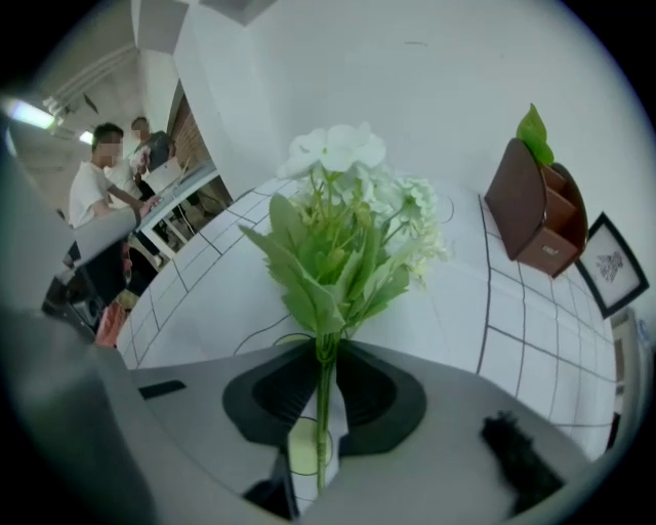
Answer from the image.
Estimate depth: point x=253, y=217. (Unit: cm)
Answer: 22.5
i need the depth for point x=211, y=154
(Unit: cm)
Answer: 60.2
Is point x=195, y=213 less than 90 cm from the camera? (yes/no)
Answer: No
